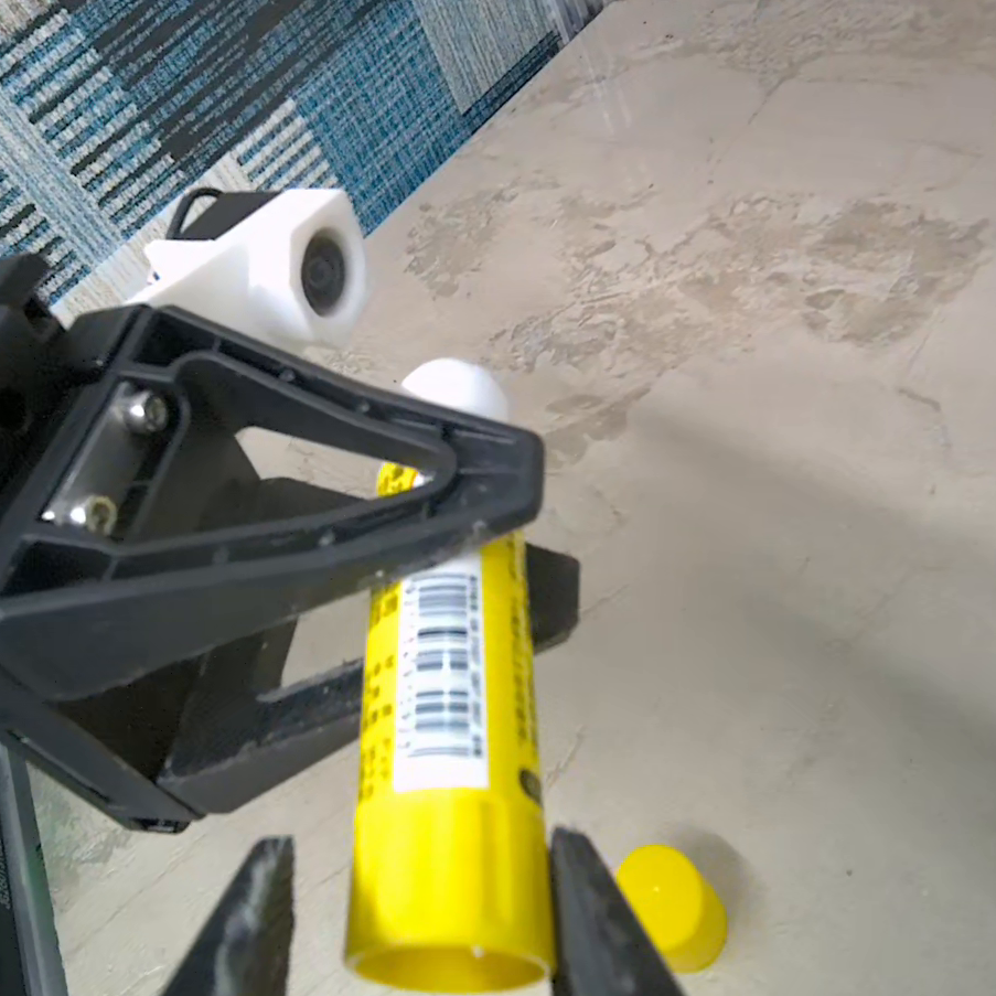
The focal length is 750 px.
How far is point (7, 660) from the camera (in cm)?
10.4
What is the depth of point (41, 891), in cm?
35.0
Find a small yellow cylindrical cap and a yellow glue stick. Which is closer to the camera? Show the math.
Small yellow cylindrical cap: at (670, 897), depth ~ 20.0 cm
Yellow glue stick: at (449, 855), depth ~ 8.3 cm
Depths: 8.3 < 20.0
Closer to the camera: yellow glue stick
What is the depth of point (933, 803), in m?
0.204
